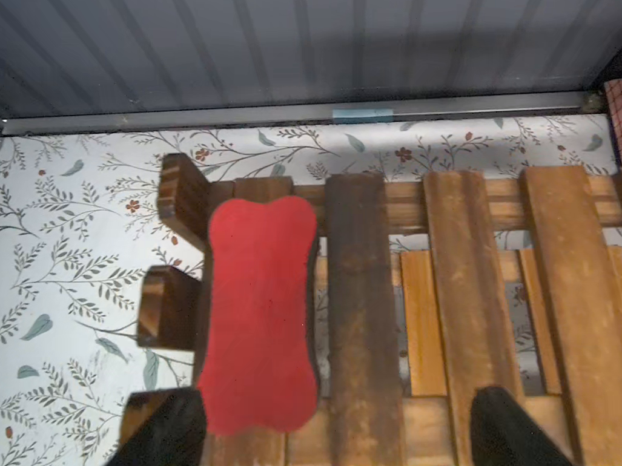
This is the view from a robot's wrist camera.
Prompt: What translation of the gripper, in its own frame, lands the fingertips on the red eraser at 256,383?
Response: Shift 2.4 cm to the left, 2.6 cm down and 2.6 cm forward.

